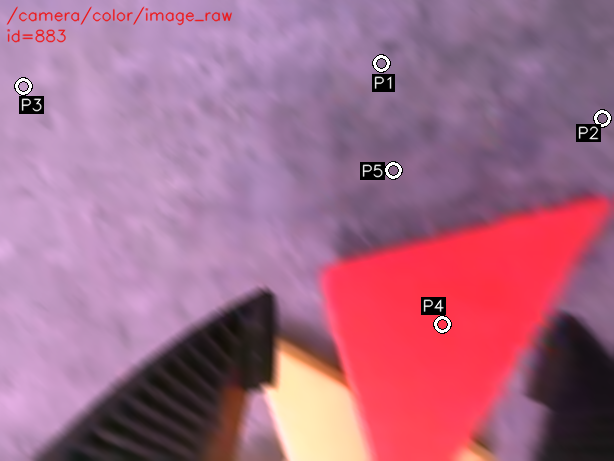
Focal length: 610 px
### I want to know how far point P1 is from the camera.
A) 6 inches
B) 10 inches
A

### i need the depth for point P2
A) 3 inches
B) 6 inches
B

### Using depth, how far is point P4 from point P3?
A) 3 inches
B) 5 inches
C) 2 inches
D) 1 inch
B

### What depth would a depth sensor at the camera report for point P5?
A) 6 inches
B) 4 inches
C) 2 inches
A

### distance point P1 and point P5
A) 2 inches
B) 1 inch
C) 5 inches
B

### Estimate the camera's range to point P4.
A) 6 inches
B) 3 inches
A

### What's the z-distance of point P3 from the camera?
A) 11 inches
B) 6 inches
B

